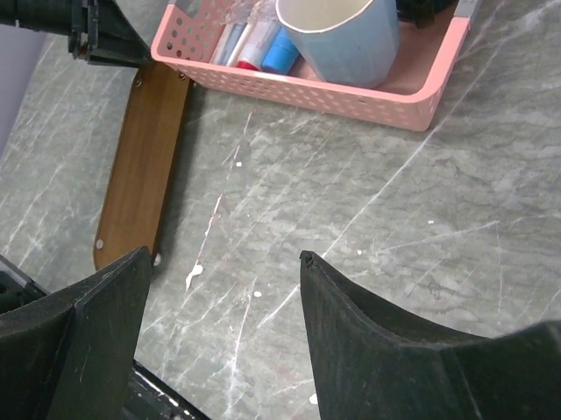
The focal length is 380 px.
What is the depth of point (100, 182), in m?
0.542
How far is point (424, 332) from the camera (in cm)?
6.8
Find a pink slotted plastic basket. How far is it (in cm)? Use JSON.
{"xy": [399, 104], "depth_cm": 27.2}
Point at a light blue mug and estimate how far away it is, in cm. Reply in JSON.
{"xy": [343, 31], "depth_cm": 26.8}
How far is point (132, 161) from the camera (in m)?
0.487
